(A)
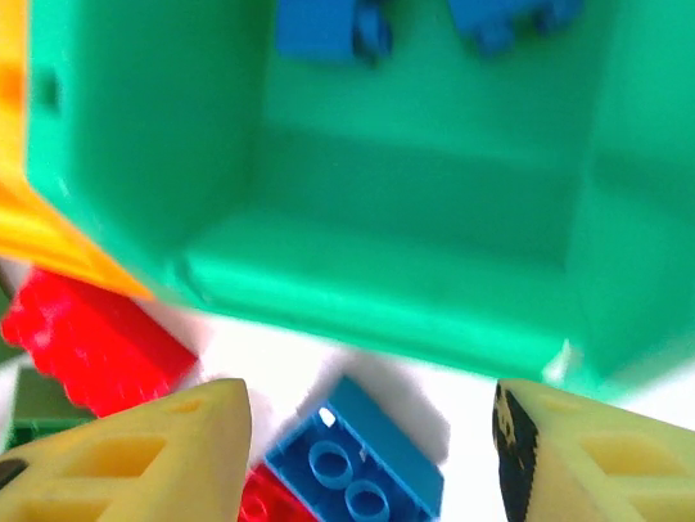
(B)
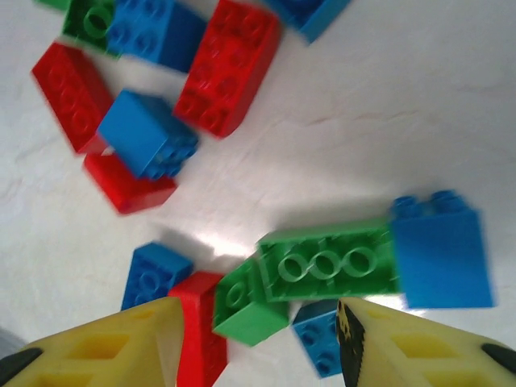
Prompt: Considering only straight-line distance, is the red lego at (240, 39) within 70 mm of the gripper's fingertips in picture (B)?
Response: no

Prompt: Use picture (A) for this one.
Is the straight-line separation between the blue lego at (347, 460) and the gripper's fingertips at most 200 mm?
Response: yes

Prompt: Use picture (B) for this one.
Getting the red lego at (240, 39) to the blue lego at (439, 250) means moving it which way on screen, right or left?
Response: right

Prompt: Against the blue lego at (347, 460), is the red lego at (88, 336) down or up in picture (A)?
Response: up

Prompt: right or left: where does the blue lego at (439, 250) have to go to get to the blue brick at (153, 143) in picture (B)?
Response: left

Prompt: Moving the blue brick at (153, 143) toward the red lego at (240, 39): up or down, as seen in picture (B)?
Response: up

